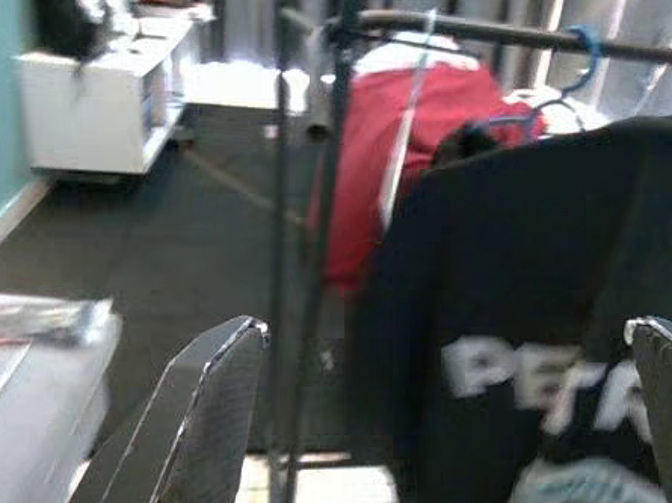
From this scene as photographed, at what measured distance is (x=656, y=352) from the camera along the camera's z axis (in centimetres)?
9.5

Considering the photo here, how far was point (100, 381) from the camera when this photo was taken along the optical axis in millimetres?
901

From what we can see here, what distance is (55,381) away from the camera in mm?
868

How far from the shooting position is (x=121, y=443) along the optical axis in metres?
0.079

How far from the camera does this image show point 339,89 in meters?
0.504

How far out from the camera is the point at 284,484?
0.817 m

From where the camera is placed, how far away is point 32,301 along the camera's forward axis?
952 mm

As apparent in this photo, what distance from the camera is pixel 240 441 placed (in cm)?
9.8

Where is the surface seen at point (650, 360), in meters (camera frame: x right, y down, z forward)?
(0.053, 0.018, 0.098)

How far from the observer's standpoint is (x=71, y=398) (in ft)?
2.806

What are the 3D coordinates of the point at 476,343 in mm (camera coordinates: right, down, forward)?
(101, 67, 432)

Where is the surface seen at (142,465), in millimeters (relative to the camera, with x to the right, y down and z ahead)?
(-22, 25, 73)
